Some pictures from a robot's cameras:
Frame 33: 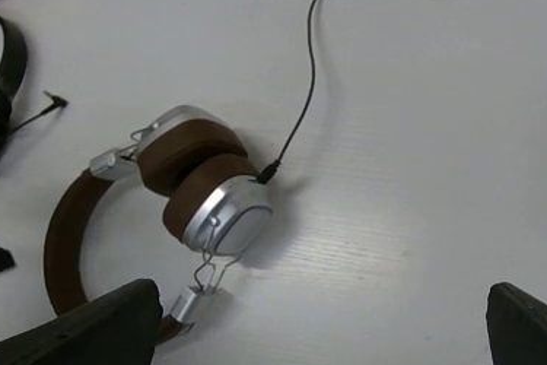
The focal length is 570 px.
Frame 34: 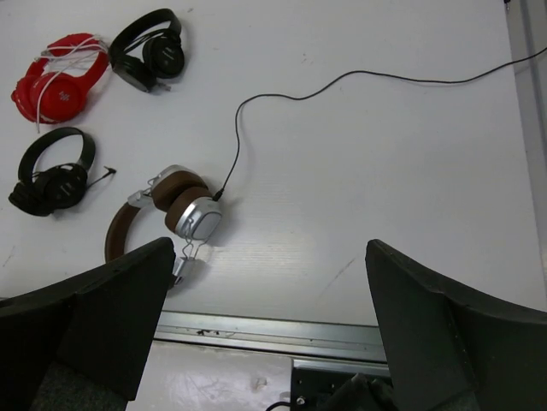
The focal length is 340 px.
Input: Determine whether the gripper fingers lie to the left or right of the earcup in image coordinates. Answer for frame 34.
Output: right
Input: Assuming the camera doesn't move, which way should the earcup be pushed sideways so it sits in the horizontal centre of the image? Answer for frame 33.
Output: right
